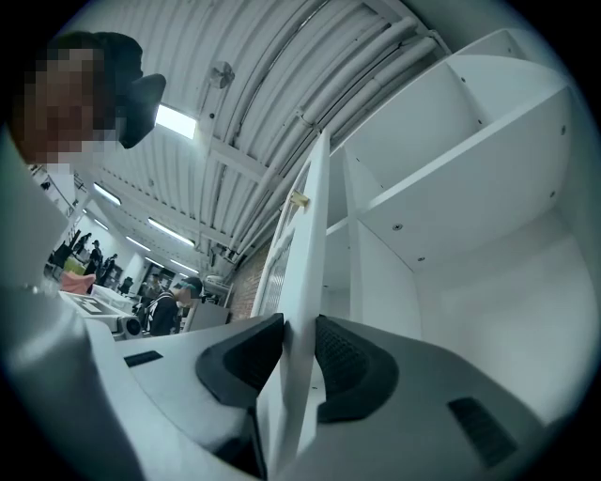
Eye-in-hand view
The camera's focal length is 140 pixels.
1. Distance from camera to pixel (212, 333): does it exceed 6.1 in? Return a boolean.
false
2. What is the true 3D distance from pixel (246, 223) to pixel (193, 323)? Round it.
The distance of pixel (246, 223) from pixel (193, 323) is about 64 in.
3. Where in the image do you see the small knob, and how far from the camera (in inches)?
(299, 199), 6 in
